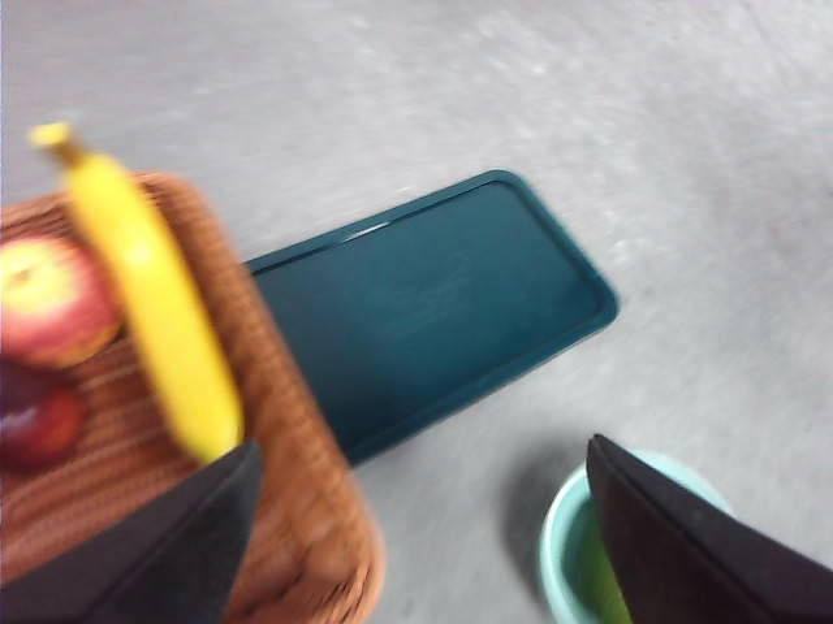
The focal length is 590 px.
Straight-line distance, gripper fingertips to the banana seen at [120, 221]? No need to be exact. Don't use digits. Twenty-eight centimetres.
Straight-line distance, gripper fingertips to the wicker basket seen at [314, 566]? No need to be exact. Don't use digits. Twenty-two centimetres.
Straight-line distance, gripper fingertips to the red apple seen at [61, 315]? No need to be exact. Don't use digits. Twenty-seven centimetres.
